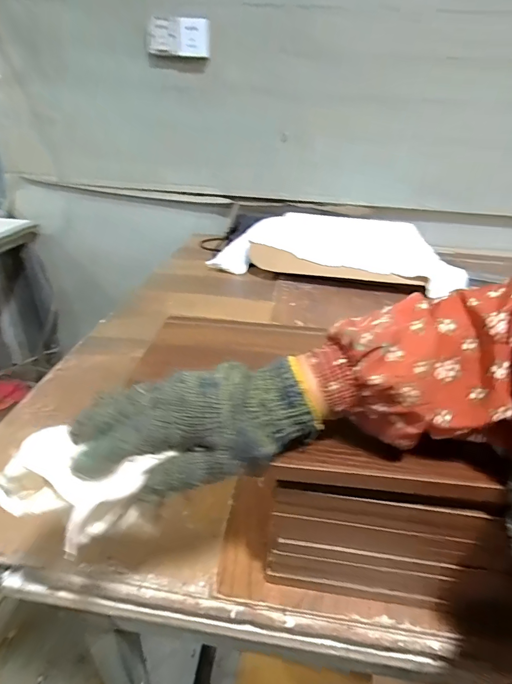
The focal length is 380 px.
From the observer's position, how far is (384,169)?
1.250 meters

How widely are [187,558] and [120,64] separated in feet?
4.464

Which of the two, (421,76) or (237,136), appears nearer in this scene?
(421,76)

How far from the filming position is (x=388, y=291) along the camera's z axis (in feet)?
3.053

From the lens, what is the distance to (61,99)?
3.968 feet

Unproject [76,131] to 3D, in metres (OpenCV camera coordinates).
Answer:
(-0.598, -0.703, 1.269)

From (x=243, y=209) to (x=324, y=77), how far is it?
44.0cm

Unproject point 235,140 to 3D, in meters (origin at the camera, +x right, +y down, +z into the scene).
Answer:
(-0.069, -0.677, 1.281)

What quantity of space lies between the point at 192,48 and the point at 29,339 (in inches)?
48.83

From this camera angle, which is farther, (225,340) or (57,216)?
(57,216)

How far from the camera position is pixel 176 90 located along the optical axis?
120.5cm

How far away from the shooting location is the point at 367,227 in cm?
112.5

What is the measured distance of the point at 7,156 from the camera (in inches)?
50.21

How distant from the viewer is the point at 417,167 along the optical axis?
1236 millimetres

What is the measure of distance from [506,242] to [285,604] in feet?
4.394

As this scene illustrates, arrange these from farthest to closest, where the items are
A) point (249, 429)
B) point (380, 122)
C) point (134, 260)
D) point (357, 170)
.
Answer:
point (134, 260) > point (357, 170) > point (380, 122) > point (249, 429)

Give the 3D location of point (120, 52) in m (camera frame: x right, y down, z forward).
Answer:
(-0.404, -0.861, 1.134)

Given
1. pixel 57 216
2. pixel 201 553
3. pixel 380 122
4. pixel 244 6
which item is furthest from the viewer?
pixel 57 216

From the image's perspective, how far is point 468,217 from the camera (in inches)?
47.96

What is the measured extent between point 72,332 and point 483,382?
1676 millimetres

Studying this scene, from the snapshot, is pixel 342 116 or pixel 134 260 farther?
pixel 134 260

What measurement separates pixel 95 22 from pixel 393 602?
1467 millimetres

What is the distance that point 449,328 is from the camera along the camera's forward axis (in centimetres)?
25.2
